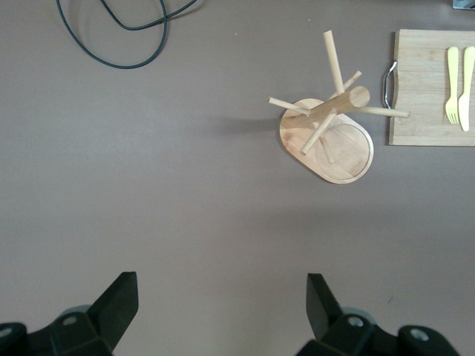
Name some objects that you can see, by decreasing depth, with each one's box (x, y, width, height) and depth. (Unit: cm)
wooden cutting board: [389, 30, 86, 116], 60.3 cm
wooden mug rack: [269, 30, 141, 154], 36.6 cm

